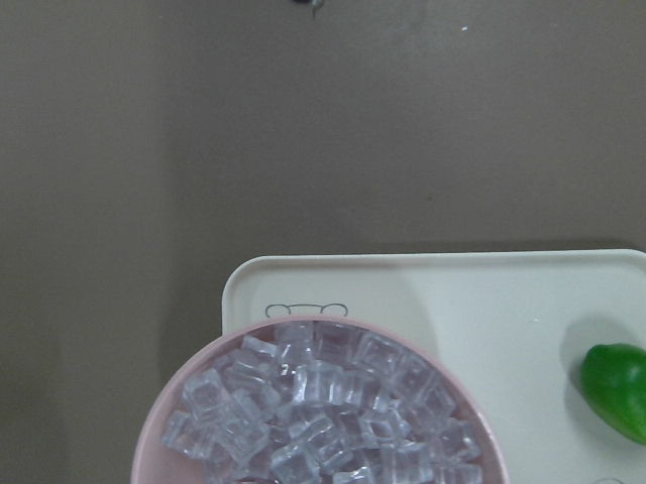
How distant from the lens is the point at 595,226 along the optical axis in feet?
1.043

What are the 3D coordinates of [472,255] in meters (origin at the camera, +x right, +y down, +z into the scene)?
(0.101, 0.010, 0.318)

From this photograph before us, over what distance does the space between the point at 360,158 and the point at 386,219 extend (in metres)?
0.047

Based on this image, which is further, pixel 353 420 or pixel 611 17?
pixel 611 17

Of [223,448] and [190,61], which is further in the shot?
[190,61]

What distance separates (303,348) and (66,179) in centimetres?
23.5

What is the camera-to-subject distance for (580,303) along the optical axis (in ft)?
1.037

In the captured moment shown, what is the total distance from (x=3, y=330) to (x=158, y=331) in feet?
0.414

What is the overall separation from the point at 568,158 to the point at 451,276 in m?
0.113

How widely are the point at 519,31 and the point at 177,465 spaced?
354mm

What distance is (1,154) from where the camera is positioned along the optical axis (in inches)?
14.22

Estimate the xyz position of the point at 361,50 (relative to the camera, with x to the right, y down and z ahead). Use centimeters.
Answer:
(2.7, -13.6, 33.4)

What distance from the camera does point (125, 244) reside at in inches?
13.86

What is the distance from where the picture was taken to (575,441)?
1.034 ft

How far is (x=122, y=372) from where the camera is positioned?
0.352m

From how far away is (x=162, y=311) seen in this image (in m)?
0.349

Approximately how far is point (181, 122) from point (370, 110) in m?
0.141

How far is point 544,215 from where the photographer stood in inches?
12.65

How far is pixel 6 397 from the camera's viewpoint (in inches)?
14.21

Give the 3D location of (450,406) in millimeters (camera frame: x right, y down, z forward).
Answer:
(68, 90, 252)

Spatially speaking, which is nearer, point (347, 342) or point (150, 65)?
point (347, 342)
